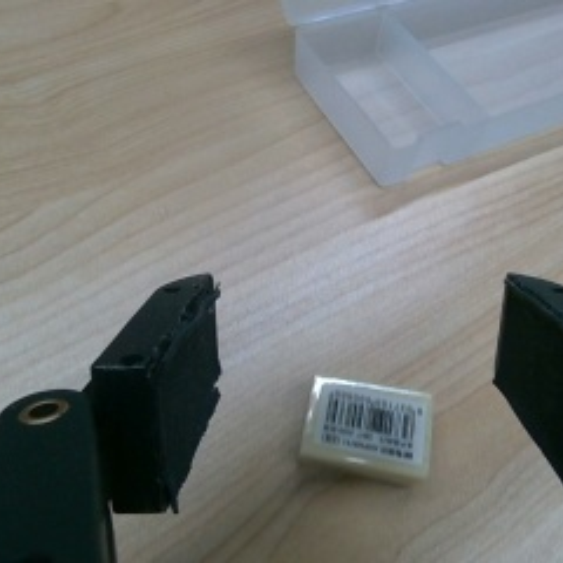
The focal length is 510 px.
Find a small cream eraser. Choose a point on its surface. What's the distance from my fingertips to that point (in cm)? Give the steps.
Where the fingertips would meet: at (353, 315), depth: about 11.4 cm
Small cream eraser: at (367, 430), depth: about 12.7 cm
Forward = object depth - fingertip depth = 12.7 - 11.4 = 1.3 cm
Right of the fingertips: about 0.5 cm
Down from the fingertips: about 3.0 cm
Straight-line distance = sqrt(forward^2 + right^2 + down^2) = sqrt(1.3^2 + 0.5^2 + 3.0^2) = 3.3 cm
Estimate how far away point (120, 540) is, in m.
0.120
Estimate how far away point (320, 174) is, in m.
0.185
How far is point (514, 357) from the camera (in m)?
0.091
